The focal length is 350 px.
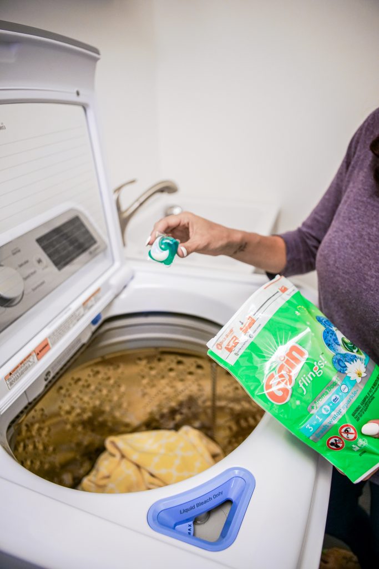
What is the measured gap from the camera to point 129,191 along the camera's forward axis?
1520mm

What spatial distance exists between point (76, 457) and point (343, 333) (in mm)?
703

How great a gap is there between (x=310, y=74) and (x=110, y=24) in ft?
2.71

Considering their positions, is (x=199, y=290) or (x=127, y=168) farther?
(x=127, y=168)

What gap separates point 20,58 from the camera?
510 mm

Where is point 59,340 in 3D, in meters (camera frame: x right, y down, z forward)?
(-0.25, 0.11, 0.68)

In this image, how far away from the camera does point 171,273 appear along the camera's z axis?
0.93 metres

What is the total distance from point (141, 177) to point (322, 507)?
149 centimetres

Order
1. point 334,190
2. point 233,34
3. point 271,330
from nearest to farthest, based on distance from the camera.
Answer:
1. point 271,330
2. point 334,190
3. point 233,34

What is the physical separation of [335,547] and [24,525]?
54 centimetres

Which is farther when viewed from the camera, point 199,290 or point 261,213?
point 261,213

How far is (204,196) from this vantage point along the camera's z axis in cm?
192

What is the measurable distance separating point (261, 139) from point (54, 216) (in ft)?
4.24

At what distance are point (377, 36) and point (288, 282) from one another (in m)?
1.22

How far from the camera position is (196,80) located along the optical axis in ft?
5.44

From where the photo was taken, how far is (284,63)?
1.50 meters

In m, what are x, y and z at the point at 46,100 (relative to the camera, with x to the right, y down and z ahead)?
(-0.25, -0.32, 0.61)

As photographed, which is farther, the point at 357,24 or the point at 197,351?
the point at 357,24

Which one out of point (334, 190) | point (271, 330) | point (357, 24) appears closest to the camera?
point (271, 330)

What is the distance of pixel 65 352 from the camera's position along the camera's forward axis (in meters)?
0.71

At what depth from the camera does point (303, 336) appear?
1.69ft

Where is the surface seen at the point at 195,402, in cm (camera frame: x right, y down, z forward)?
(2, 33, 99)

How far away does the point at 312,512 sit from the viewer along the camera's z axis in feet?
1.60
